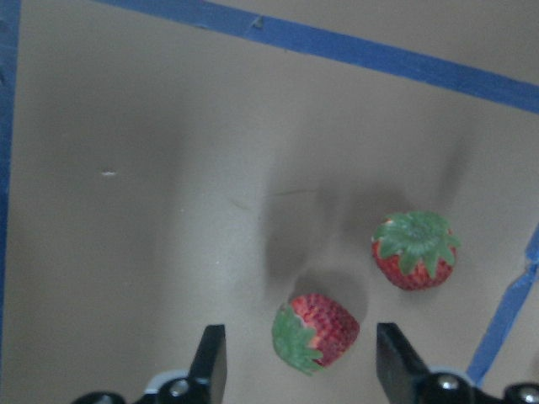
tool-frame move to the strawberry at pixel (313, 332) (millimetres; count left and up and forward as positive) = -5, +6, -1
